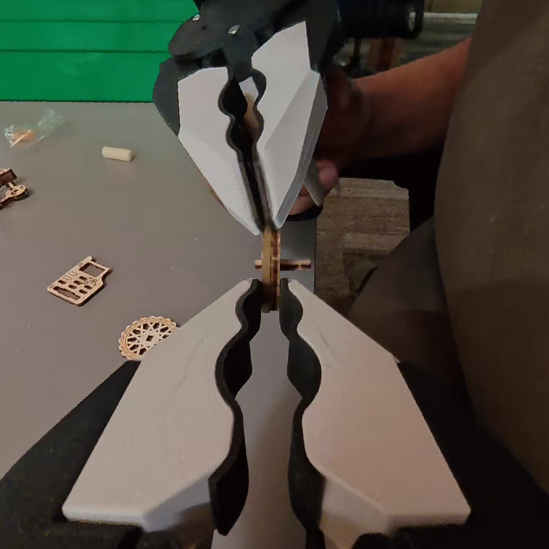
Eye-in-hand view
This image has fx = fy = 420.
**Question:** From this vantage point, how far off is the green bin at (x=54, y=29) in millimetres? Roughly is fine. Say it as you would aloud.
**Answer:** Four hundred thirty-eight millimetres.

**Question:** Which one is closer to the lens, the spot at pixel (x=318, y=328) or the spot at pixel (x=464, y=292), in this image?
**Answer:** The spot at pixel (x=318, y=328).

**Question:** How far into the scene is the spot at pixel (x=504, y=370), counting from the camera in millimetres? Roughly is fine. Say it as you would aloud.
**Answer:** One hundred thirty-two millimetres.

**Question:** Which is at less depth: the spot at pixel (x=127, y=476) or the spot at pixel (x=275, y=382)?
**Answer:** The spot at pixel (x=127, y=476).

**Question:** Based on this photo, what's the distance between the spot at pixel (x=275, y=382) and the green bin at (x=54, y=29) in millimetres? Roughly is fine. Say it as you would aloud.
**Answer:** Four hundred twenty-seven millimetres.

